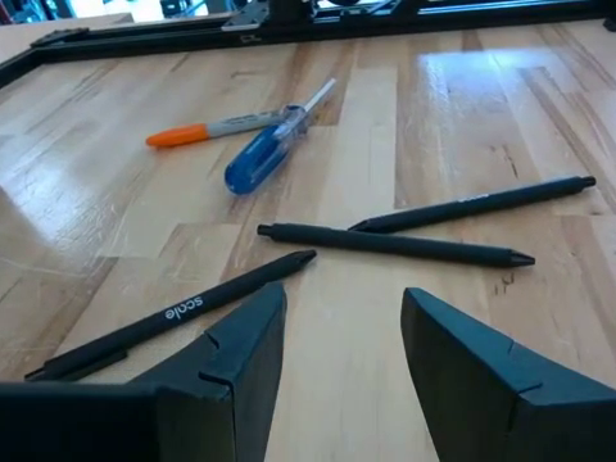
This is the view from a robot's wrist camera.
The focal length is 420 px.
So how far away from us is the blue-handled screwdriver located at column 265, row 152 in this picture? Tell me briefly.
Close to 11.4 inches.
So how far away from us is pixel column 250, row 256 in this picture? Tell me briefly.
Close to 9.3 inches.
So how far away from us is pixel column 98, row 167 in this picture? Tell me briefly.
Close to 13.3 inches.
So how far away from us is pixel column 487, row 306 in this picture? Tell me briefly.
Close to 7.5 inches.
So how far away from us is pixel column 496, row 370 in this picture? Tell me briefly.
Close to 2.5 inches.
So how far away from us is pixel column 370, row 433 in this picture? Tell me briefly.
Close to 6.1 inches.
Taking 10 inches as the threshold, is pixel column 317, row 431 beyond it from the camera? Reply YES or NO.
NO
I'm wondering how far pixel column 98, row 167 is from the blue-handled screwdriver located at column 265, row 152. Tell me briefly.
Approximately 5.9 inches.
